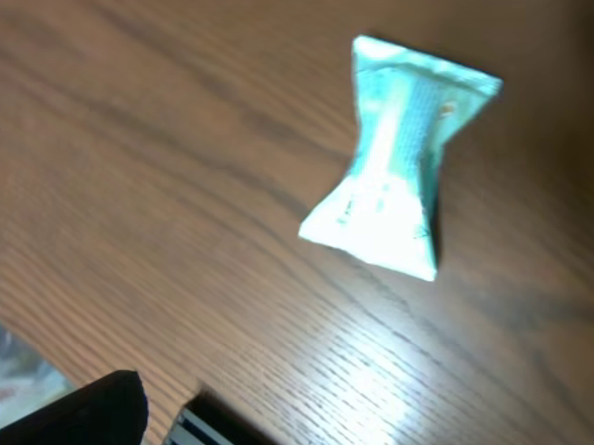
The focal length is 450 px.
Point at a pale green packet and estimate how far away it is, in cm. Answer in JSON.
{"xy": [422, 94], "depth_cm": 24.7}
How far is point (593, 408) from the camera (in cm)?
26.0
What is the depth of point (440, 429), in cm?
28.1
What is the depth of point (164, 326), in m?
0.323
